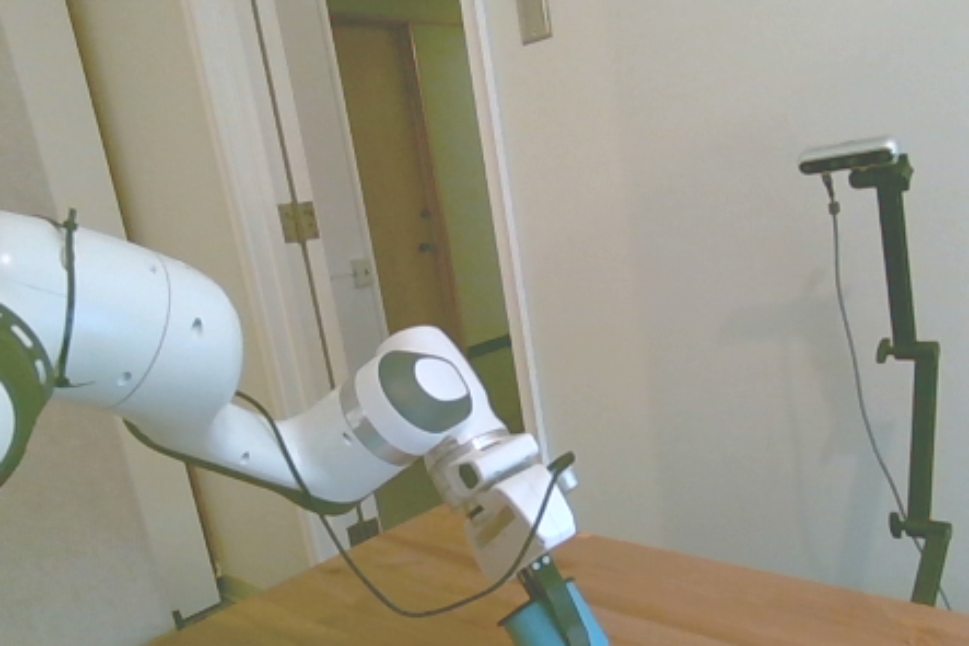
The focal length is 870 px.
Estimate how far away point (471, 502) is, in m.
0.819
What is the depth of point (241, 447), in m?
0.696
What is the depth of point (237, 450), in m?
0.692
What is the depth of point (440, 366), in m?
0.770
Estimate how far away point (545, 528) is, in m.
0.739
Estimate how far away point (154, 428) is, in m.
0.593
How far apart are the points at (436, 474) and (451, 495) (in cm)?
2.7
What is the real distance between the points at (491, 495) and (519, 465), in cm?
3.8
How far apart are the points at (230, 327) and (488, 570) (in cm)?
41.1
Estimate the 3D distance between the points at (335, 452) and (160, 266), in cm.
24.1
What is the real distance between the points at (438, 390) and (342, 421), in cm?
8.6
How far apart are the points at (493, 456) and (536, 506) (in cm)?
6.0
